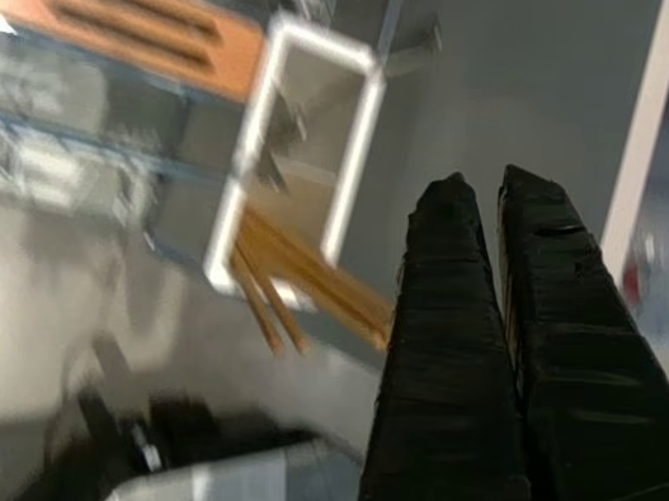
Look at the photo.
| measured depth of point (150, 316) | 103.4cm |
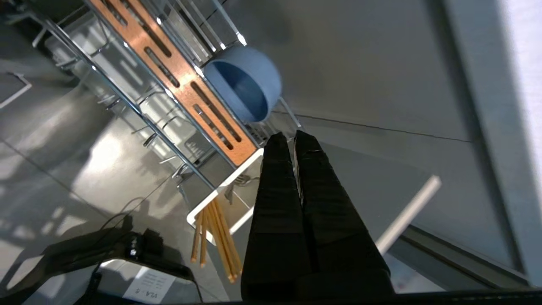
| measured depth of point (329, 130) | 60.8cm |
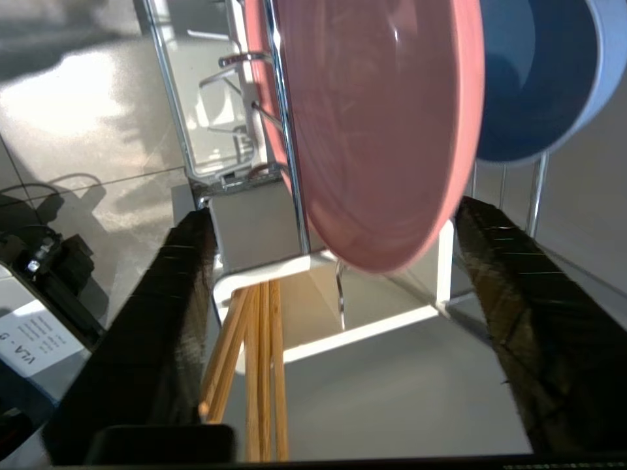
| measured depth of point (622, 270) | 34.0cm |
